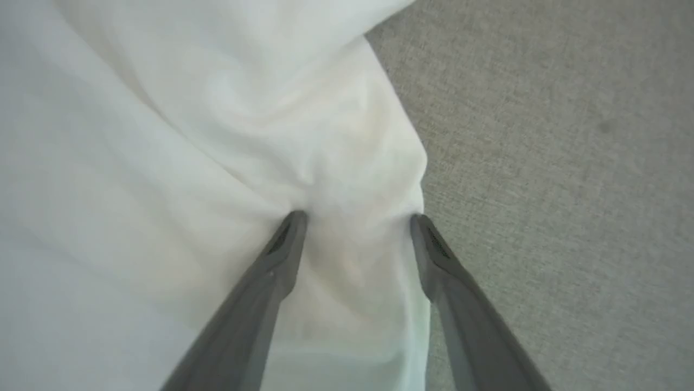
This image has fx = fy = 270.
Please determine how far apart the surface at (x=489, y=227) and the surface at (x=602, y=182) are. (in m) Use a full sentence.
The surface at (x=489, y=227) and the surface at (x=602, y=182) sit about 0.053 m from each other.
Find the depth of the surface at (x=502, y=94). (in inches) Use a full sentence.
The distance from the camera to the surface at (x=502, y=94) is 3.8 in.
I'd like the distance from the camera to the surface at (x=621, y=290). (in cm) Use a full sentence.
Relative to the camera, the surface at (x=621, y=290) sits at a depth of 10.8 cm.
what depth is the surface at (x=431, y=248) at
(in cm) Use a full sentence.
The camera sees the surface at (x=431, y=248) at a depth of 8.8 cm.
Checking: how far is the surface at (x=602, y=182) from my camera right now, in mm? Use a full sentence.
The surface at (x=602, y=182) is at a depth of 105 mm.
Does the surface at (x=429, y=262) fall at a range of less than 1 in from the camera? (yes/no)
no
